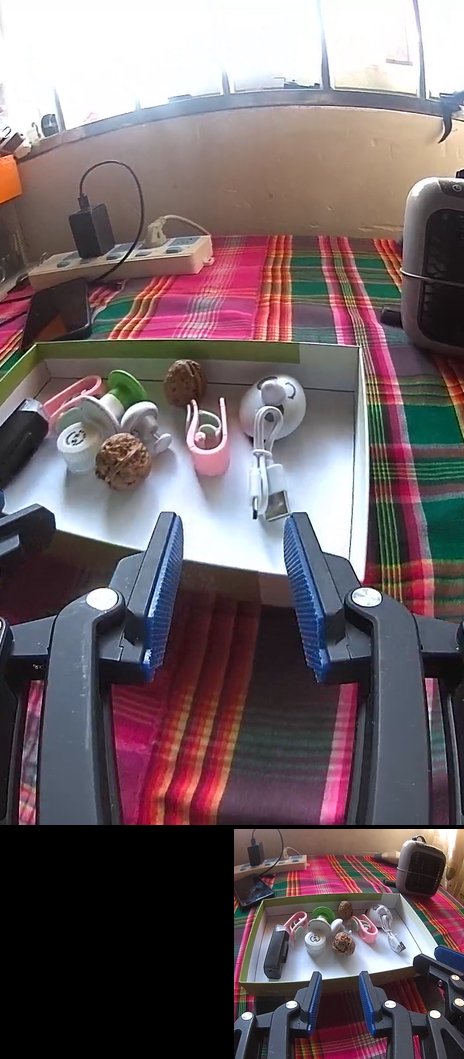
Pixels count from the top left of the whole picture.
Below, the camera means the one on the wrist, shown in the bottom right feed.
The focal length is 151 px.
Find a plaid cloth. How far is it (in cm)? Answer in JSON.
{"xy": [340, 1052], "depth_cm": 11.6}
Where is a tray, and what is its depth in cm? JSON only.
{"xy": [418, 928], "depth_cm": 21.2}
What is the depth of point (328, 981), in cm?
13.6
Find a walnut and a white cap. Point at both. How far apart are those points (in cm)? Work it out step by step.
Walnut: at (343, 944), depth: about 17.6 cm
White cap: at (315, 942), depth: about 18.3 cm
Gap in the image plane: about 3.4 cm
Depth gap = 18.3 - 17.6 = 0.7 cm
Straight-line distance = sqrt(gap in the image plane^2 + depth gap^2) = sqrt(3.4^2 + 0.7^2) = 3.5 cm
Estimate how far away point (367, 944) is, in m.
0.212
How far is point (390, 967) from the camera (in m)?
0.188
